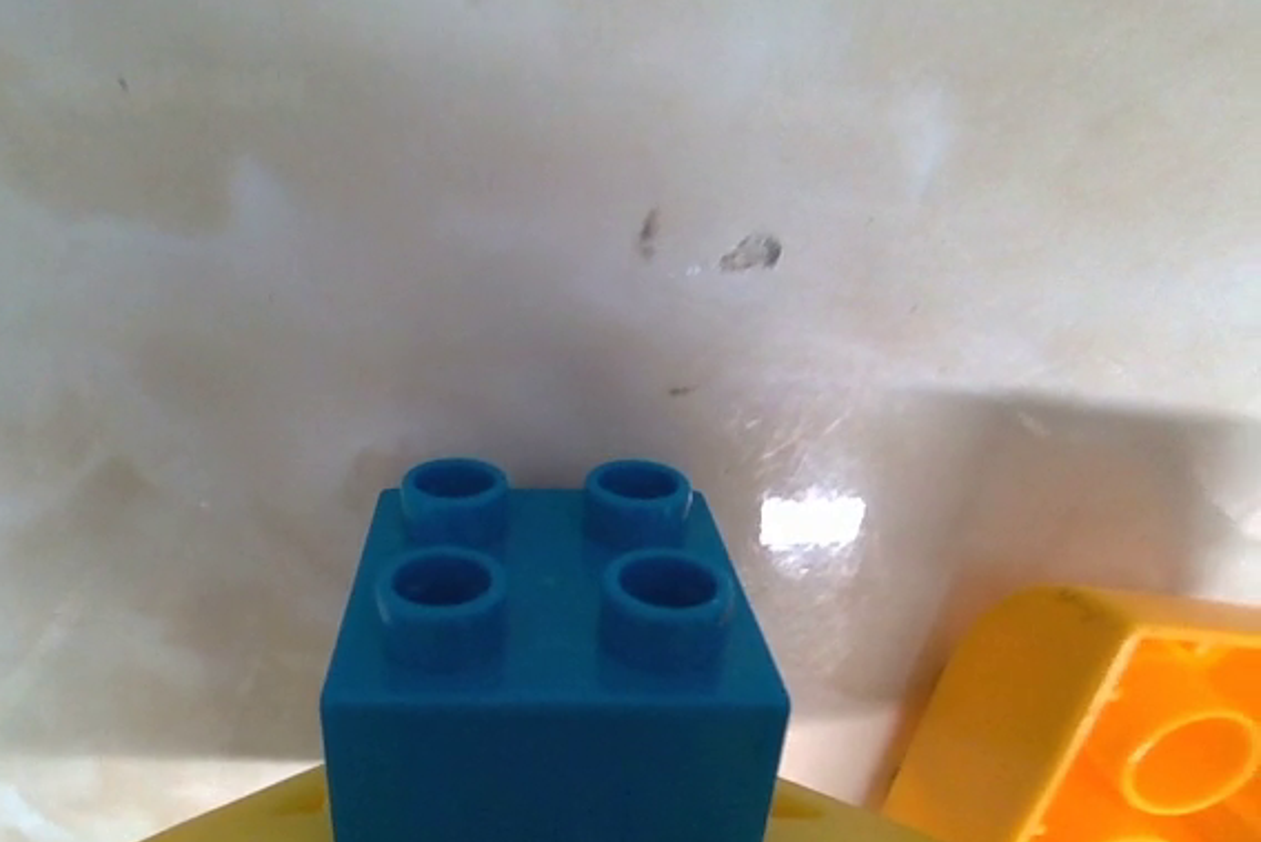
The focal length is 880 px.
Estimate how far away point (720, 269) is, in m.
0.080
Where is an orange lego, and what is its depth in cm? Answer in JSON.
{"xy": [1086, 749], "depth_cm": 8.2}
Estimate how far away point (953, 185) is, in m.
0.078
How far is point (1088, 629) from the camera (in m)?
0.076
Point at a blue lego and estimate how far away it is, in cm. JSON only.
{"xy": [553, 709], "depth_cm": 5.7}
